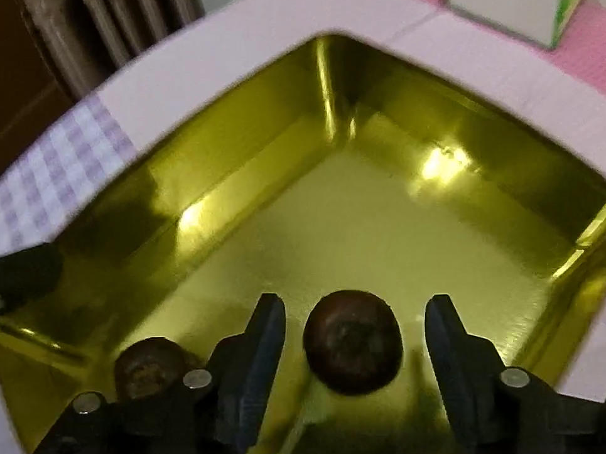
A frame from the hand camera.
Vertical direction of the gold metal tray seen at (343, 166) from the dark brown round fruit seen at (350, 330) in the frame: up
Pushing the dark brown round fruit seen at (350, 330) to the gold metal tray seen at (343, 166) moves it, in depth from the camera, farther
